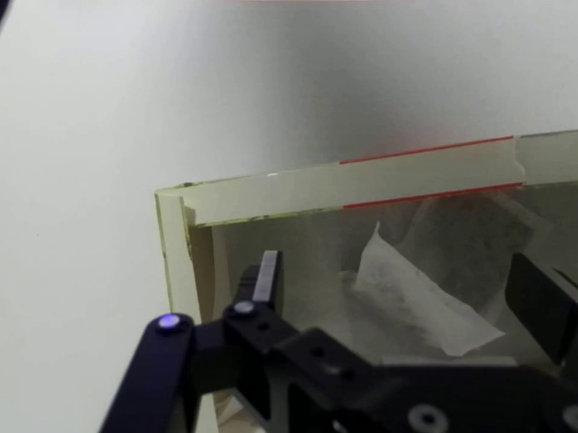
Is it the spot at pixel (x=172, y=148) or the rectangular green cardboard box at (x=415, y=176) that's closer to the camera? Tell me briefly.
Going with the rectangular green cardboard box at (x=415, y=176).

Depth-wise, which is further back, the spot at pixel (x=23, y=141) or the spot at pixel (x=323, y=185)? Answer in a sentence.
The spot at pixel (x=23, y=141) is further away.

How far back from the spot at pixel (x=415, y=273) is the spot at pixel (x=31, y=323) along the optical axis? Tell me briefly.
Approximately 16.5 cm.

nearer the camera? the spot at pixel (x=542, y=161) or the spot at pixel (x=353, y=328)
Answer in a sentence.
It's the spot at pixel (x=542, y=161).

